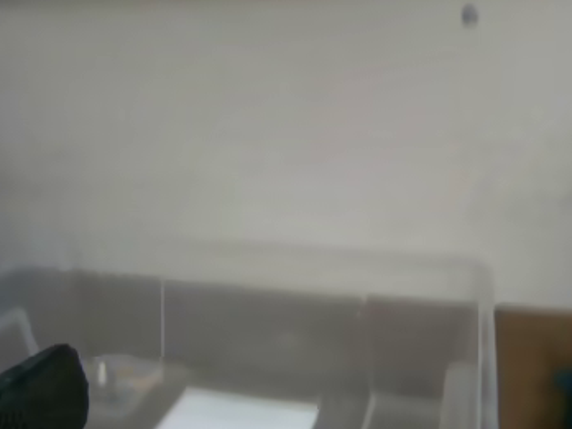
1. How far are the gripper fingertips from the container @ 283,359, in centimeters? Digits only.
42.2
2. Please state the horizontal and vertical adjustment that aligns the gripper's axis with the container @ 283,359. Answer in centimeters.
left by 5.3, down by 28.6
